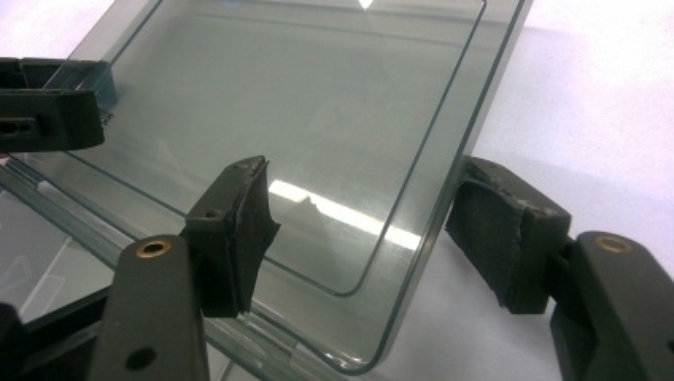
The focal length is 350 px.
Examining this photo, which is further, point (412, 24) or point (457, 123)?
point (412, 24)

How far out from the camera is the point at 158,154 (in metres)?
0.17

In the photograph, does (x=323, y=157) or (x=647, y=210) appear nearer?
(x=647, y=210)

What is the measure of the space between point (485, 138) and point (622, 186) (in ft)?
0.13

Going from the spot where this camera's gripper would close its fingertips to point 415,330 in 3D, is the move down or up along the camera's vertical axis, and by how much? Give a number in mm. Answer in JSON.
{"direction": "down", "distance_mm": 36}

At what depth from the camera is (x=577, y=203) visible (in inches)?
4.02

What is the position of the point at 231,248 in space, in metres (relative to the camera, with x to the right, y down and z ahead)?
(-0.022, 0.012, 0.071)

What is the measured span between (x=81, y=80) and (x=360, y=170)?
16.7 centimetres

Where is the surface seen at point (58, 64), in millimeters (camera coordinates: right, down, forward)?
(-147, -67, 181)

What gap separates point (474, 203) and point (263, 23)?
15.4 cm

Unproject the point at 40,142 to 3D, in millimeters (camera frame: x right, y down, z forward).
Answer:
(-109, -18, 126)

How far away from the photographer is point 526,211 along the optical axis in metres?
0.07

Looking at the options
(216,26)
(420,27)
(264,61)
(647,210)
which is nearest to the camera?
(647,210)

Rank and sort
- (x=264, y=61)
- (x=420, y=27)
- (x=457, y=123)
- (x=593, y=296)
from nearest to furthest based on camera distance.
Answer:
(x=593, y=296) < (x=457, y=123) < (x=420, y=27) < (x=264, y=61)

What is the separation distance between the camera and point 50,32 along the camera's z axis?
0.27m

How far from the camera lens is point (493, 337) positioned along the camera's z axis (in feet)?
0.32

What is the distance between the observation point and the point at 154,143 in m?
0.18

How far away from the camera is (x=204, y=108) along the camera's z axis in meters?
0.17

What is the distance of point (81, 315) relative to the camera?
65 millimetres

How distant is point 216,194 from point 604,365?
78mm

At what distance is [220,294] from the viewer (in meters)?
0.07

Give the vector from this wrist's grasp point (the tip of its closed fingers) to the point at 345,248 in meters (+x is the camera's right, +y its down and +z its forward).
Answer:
(-0.006, 0.014, 0.008)

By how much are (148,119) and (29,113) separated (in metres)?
0.07

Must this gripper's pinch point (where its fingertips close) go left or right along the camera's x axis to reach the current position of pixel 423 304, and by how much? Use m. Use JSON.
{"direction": "right", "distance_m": 0.018}

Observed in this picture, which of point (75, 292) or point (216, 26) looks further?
point (216, 26)

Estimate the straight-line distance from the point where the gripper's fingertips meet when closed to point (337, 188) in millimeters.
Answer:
22

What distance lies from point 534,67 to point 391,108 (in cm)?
5.2
